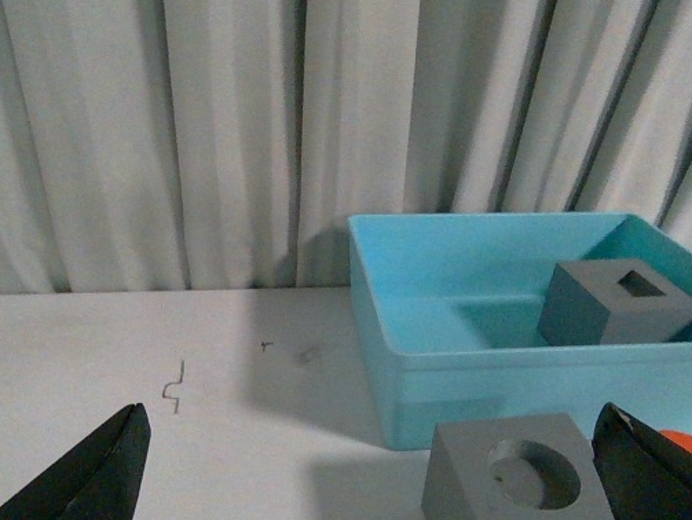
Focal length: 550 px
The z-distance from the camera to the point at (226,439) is 42.6 centimetres.
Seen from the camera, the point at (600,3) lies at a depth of 51.2 centimetres.
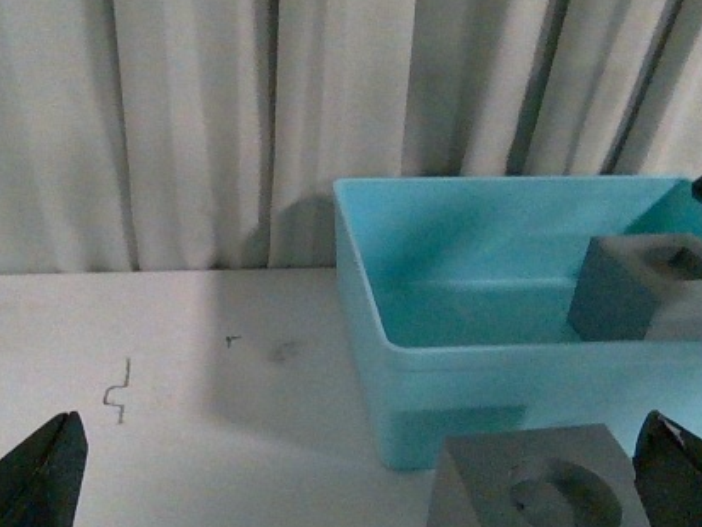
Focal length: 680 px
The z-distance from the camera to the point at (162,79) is 50.6 centimetres.
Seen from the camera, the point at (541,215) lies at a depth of 61.3 centimetres.
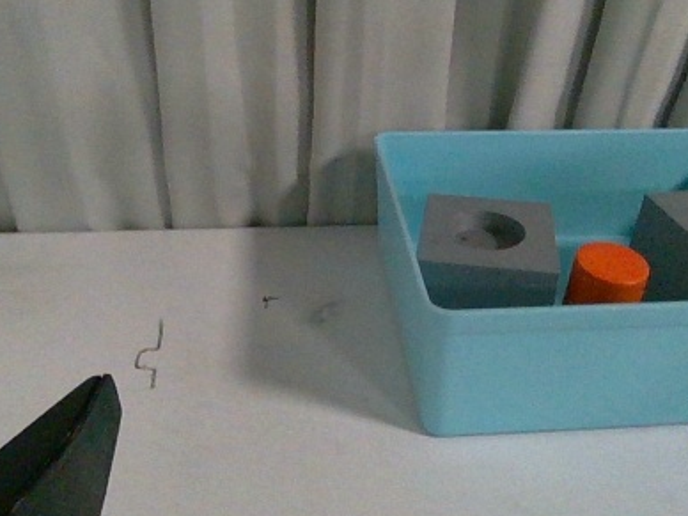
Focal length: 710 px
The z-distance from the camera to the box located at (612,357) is 39.4 centimetres.
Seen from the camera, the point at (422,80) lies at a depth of 55.7 centimetres.
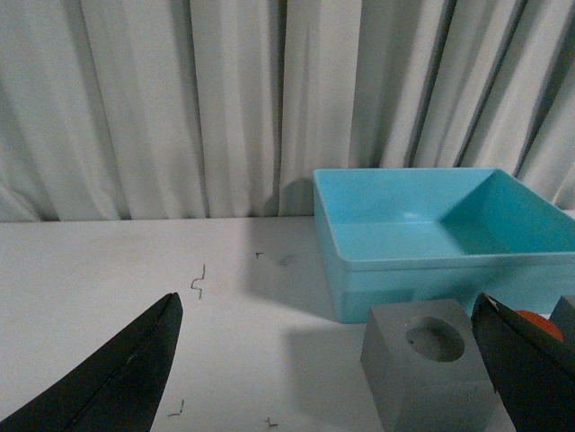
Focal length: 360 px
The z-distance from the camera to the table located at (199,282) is 49.2 centimetres.
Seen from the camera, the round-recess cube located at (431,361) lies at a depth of 28.6 centimetres.
